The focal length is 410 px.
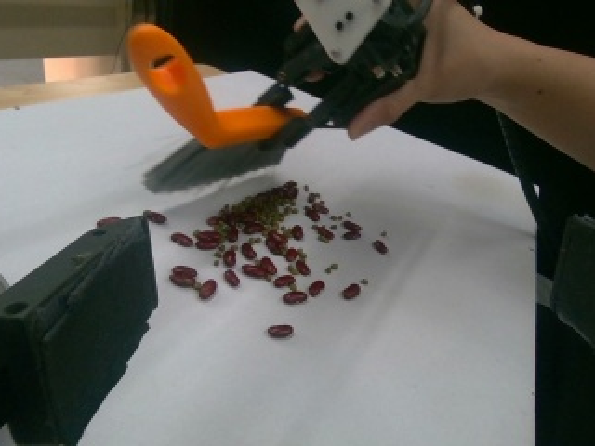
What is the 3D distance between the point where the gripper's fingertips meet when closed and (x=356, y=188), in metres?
0.315

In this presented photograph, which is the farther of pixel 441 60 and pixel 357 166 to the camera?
pixel 357 166

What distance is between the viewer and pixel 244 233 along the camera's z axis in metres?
0.311

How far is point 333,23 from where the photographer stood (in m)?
0.214

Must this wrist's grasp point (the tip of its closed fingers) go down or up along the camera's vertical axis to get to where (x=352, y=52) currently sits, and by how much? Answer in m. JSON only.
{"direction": "up", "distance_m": 0.093}

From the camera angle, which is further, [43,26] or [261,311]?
[43,26]

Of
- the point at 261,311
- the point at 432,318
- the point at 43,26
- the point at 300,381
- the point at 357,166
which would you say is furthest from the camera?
the point at 43,26

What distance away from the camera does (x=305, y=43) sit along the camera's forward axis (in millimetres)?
284

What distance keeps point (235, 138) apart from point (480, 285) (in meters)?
0.225

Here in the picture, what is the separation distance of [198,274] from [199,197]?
0.093 m

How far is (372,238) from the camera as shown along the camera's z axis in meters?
0.346

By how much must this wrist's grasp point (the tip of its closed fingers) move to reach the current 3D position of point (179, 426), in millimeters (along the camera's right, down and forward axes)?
(-66, 89, 70)

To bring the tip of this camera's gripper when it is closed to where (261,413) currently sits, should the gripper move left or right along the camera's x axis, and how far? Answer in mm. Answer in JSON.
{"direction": "left", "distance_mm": 31}

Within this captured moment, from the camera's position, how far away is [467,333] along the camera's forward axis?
27.3 cm

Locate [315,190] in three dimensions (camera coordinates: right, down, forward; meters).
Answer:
(0.018, -0.032, 0.397)

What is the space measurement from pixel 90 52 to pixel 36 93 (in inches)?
51.64

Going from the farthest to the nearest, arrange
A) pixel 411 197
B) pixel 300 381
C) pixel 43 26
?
1. pixel 43 26
2. pixel 411 197
3. pixel 300 381

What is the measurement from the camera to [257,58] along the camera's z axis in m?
1.177

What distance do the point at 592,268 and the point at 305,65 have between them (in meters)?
0.252

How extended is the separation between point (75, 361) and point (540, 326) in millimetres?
346

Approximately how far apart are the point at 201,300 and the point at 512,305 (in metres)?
0.236

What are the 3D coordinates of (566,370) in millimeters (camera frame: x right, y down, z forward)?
(187, 103, 273)

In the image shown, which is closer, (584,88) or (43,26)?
(584,88)

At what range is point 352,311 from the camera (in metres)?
0.267

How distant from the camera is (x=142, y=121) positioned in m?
0.438

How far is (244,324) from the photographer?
23.8cm

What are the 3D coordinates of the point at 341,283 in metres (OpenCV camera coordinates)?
(0.031, 0.043, 0.288)
